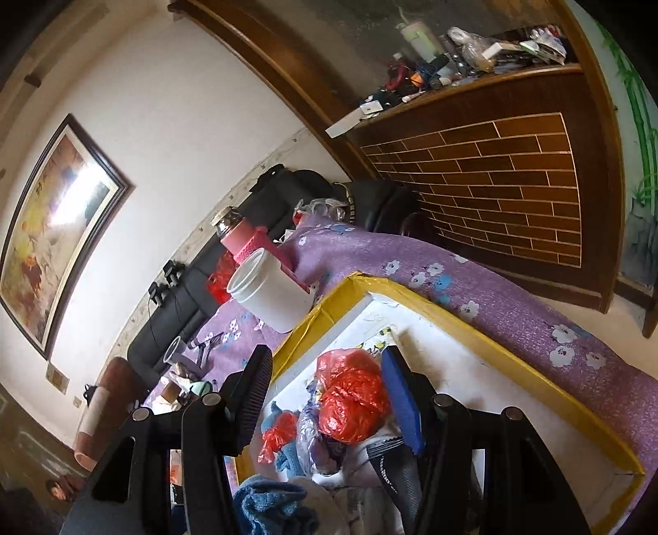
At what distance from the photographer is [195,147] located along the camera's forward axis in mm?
1363

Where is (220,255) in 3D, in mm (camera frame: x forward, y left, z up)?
(1429, 630, 176)

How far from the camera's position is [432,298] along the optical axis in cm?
22.4

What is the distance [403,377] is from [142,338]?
75.17 inches

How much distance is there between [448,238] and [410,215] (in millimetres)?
223

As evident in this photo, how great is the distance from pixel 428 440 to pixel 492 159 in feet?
2.600

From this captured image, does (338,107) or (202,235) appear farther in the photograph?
(202,235)

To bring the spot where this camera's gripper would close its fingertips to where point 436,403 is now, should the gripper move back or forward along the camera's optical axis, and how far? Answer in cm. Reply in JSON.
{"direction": "back", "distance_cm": 5.6}

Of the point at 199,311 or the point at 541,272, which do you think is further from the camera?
the point at 199,311

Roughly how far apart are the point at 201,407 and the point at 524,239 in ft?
3.218

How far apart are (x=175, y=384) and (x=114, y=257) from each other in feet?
5.507

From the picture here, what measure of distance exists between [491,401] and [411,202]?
1.107 meters

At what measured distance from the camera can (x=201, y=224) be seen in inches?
60.61

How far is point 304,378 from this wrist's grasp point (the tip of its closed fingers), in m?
0.172

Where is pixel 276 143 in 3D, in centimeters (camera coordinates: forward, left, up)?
(155.6, 33.8, 99.0)

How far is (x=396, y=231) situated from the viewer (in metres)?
1.111

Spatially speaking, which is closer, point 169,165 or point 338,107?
point 338,107

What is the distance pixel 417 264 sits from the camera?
0.272m

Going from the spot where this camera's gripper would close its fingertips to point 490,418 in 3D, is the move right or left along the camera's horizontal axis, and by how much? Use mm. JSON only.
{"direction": "right", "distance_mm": 57}

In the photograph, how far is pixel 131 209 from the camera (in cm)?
131.0

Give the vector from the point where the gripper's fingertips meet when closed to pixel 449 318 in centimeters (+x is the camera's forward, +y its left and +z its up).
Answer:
(3.2, -8.6, 1.3)

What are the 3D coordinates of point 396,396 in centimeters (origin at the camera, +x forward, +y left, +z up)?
(9.3, -2.9, -4.5)

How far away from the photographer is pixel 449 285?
8.69 inches

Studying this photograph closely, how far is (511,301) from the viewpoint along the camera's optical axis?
6.57 inches

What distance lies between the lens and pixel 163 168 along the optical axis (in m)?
1.319

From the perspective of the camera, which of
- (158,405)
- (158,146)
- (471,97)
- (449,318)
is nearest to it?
(449,318)

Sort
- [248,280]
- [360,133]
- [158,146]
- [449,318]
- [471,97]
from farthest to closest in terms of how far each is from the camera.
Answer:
[158,146] > [360,133] > [471,97] > [248,280] > [449,318]
